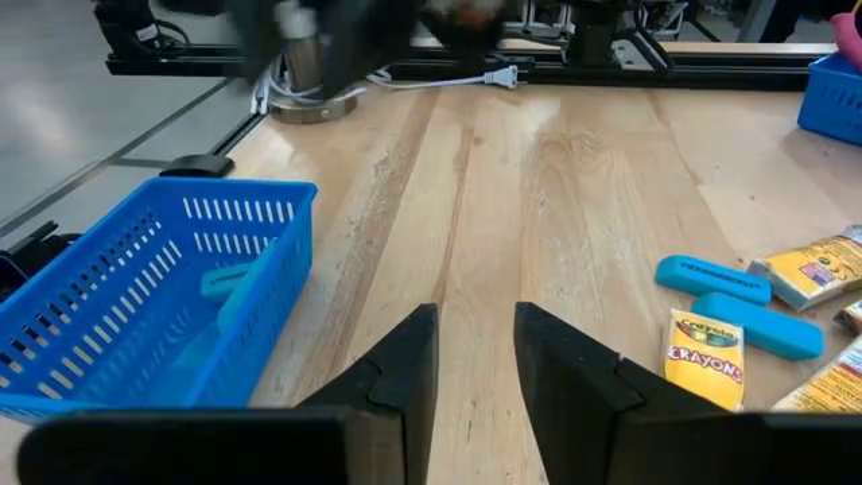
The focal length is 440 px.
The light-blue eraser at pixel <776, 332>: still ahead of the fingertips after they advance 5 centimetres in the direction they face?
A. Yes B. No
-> A. Yes
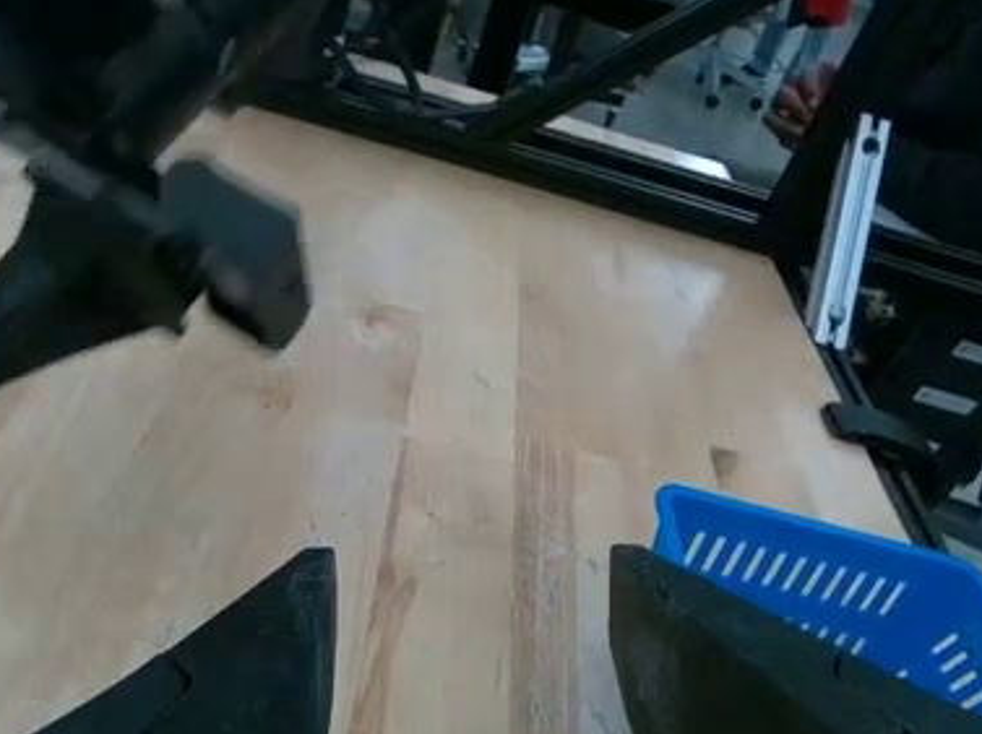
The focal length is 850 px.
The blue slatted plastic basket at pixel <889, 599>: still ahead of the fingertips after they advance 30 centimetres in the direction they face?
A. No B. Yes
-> A. No
